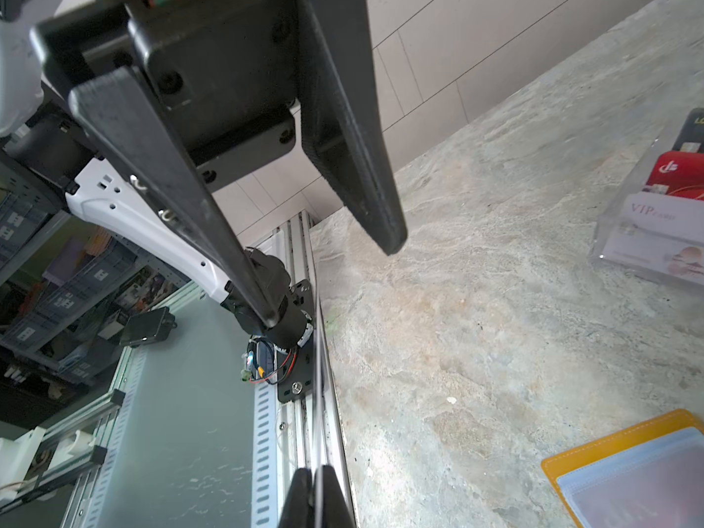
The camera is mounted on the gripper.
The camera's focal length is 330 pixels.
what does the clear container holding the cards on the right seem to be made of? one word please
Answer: plastic
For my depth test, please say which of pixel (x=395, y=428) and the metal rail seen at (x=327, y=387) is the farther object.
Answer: the metal rail seen at (x=327, y=387)
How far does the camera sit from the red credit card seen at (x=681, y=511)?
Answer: 23 cm
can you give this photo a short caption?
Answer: robot gripper over a mottled tabletop with cards
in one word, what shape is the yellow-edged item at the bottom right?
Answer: rectangular
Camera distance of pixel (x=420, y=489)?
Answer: 31 cm
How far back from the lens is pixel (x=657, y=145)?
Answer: 35 cm
